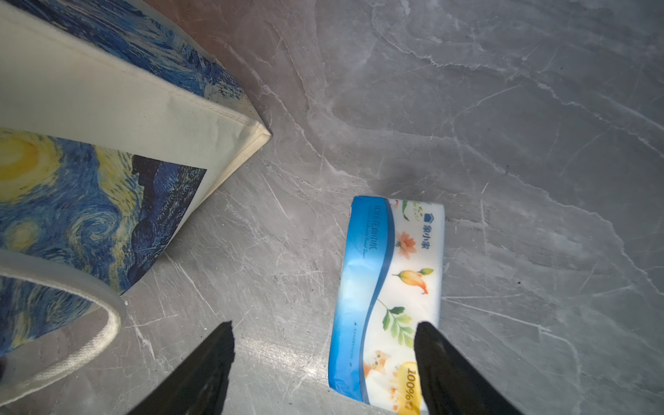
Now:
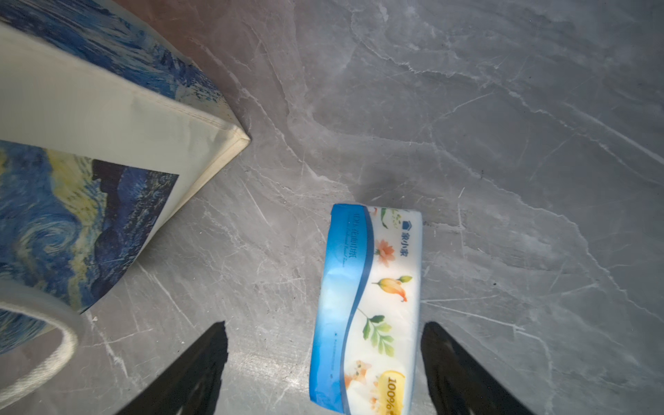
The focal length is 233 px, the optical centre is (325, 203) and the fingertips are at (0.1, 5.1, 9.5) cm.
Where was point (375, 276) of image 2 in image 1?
[395, 268]
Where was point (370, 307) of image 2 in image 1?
[390, 298]
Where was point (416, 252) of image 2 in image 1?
[438, 244]
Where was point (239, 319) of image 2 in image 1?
[258, 308]
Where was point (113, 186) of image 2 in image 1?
[149, 179]
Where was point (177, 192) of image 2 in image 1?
[204, 186]
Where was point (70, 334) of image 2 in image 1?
[114, 316]
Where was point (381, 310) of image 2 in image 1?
[402, 302]
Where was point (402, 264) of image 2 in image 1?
[424, 257]
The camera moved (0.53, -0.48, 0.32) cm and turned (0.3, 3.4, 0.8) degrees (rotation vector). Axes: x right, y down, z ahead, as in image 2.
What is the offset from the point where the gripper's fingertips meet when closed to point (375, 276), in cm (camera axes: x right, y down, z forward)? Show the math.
Same point in image 1: (395, 268)
Lens distortion: small
Corrected for the turn = (395, 268) rotated by (-0.3, -3.4, -0.8) degrees = (381, 267)
Disparity in y = 267 - 276 = -9 px, too small to triangulate
Estimated depth ≈ 16.1 cm
Right of the camera ≈ 3.5 cm
Down from the camera ≈ 4.7 cm
From the fingertips = (right, down, depth) - fingertips = (3.5, 4.7, 16.1) - (0.1, 5.1, 9.5) = (3.4, -0.4, 6.6) cm
Between the fingers? no
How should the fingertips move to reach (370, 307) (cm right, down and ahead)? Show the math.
Same point in image 1: (390, 298)
Lens distortion: small, but non-square pixels can throw off triangulation
Estimated depth ≈ 15.8 cm
Right of the camera ≈ 3.1 cm
Down from the camera ≈ 6.6 cm
From the fingertips = (right, down, depth) - fingertips = (3.1, 6.6, 15.8) - (0.1, 5.1, 9.5) = (3.0, 1.5, 6.3) cm
Between the fingers? no
